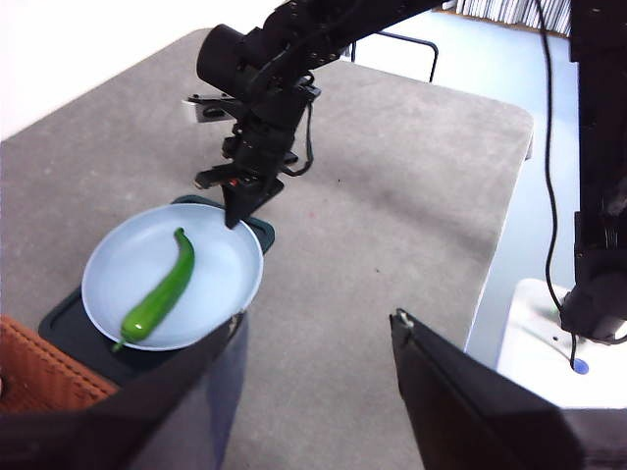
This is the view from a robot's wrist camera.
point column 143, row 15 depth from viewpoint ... 92.8 cm
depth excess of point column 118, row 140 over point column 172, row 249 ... 18.6 cm
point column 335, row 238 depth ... 61.8 cm
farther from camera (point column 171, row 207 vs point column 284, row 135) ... Point column 171, row 207
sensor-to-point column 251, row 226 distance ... 62.5 cm
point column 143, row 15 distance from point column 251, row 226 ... 59.5 cm
